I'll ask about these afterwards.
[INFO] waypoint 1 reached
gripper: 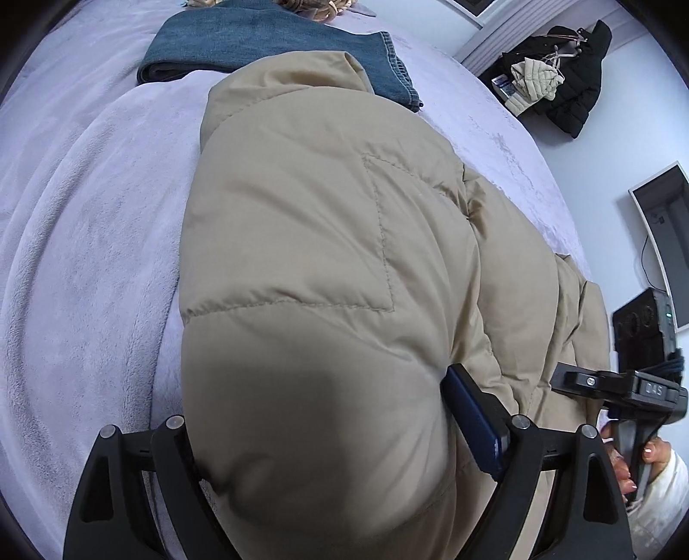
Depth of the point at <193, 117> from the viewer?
about 238 millimeters
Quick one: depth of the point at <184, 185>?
about 217 millimeters
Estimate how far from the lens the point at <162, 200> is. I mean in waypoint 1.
about 202 millimeters
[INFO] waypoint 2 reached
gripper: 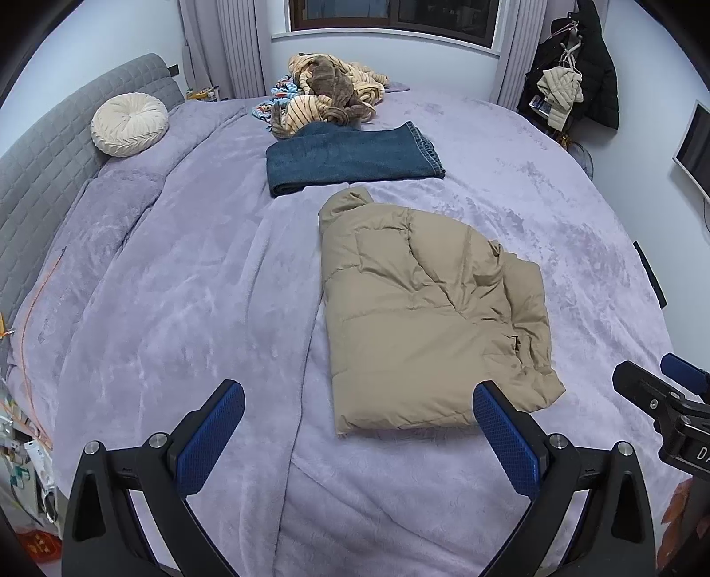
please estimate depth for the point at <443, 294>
about 386 millimeters
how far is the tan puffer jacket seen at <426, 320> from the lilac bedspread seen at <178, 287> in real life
about 481 millimeters
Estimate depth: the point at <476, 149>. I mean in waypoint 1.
about 536 millimeters
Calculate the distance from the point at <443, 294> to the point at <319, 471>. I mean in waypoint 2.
about 308 millimeters
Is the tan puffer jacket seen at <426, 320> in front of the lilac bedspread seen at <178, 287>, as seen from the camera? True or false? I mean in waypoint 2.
true
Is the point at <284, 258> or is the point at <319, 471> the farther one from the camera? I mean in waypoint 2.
the point at <284, 258>
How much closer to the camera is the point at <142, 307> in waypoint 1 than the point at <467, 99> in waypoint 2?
947 millimeters
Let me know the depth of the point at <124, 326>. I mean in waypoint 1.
about 161 millimeters
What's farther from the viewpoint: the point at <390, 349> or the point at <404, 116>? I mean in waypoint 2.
the point at <404, 116>
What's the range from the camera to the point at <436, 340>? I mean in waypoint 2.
about 328 millimeters
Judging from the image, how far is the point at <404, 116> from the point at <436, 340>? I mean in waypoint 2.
about 1029 millimeters
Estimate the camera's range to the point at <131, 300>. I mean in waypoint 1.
about 168 millimeters
